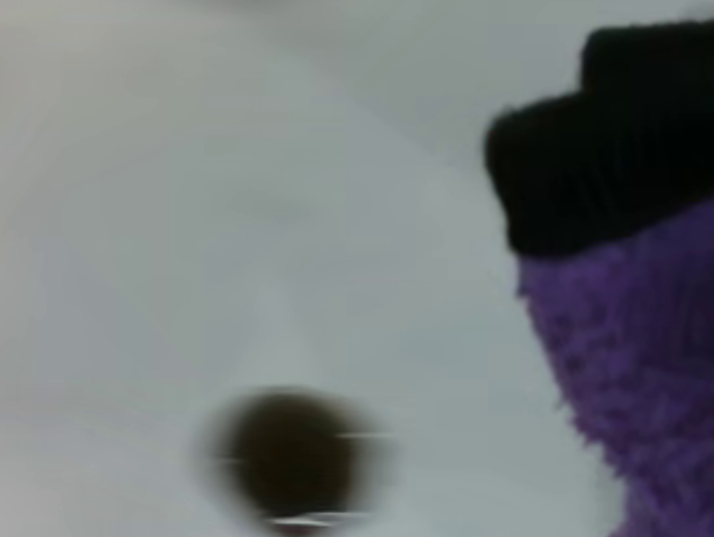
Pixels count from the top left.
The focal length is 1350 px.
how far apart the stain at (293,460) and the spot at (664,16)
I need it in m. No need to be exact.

0.09

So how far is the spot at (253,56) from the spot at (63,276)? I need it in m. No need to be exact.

0.05

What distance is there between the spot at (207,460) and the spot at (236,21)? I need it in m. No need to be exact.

0.07

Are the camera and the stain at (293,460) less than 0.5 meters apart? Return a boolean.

True

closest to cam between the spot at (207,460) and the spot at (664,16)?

spot at (664,16)

